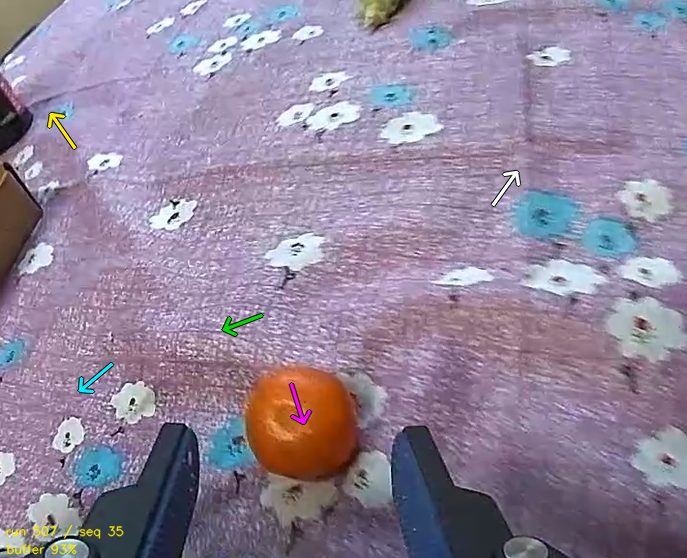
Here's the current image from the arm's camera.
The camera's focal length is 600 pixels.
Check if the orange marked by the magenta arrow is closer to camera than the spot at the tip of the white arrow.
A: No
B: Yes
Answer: B
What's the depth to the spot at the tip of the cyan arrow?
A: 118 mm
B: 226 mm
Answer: B
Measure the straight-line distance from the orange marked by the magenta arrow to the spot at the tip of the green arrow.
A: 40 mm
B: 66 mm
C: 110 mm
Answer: B
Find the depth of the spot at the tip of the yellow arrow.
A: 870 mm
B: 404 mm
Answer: B
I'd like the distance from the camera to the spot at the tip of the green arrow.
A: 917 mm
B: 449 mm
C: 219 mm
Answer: C
